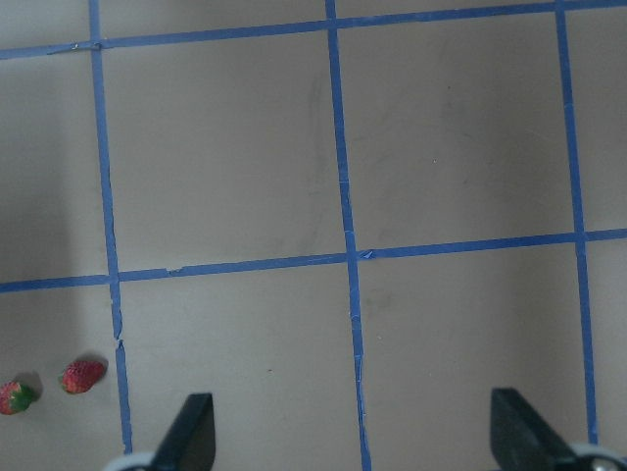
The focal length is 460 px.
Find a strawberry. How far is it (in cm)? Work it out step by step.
Pixel: (81, 373)
Edge pixels: (70, 364), (91, 385)
Apparent size = √((91 − 70)² + (385 − 364)²) = 30 px
Real size ≈ 2.9 cm
Depth = focal length × real size / apparent size = 460 × 2.9 / 30 = 44.5 cm
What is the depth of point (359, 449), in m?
0.466
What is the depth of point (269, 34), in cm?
46.0
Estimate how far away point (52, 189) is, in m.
0.460
